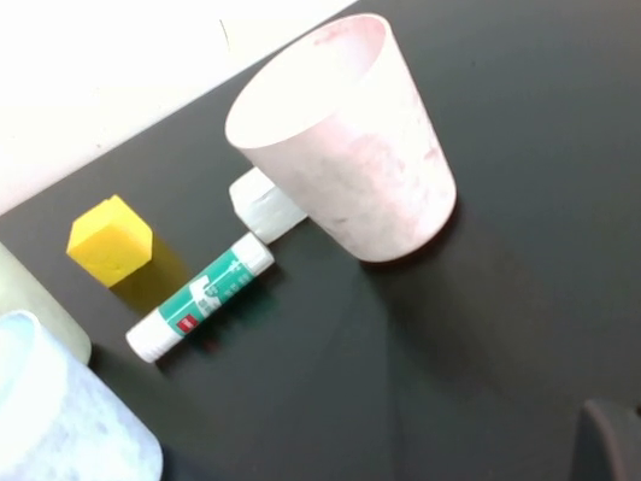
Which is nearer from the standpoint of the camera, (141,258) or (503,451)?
(503,451)

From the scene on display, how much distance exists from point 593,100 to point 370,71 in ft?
0.326

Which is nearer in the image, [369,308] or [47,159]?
[369,308]

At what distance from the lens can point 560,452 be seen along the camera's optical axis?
0.196m

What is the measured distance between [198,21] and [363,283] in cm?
35.7

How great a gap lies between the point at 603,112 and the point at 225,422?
18.5 cm

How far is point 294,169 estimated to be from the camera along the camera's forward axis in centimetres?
24.8

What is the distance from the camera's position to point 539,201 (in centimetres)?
26.0

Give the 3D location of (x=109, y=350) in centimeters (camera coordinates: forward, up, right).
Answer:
(37.5, -5.6, -10.8)

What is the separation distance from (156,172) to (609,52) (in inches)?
12.36

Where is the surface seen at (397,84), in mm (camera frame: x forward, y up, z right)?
(246, 53, 26)

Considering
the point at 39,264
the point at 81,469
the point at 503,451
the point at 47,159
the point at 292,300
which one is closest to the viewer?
the point at 503,451

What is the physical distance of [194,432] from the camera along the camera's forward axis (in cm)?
29.0

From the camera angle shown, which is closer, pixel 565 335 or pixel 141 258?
pixel 565 335

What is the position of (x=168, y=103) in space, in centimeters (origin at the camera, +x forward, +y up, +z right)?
(61.2, 11.5, -12.7)

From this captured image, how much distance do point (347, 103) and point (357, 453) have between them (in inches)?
4.44

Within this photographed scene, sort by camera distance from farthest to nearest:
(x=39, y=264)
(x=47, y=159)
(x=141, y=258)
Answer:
(x=47, y=159) > (x=39, y=264) > (x=141, y=258)

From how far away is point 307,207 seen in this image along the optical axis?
0.874ft

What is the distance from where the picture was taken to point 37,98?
618mm

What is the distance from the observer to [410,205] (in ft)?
0.877

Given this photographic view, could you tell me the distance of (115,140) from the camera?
637 millimetres

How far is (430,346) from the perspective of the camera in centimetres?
24.5

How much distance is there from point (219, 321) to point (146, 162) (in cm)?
23.5
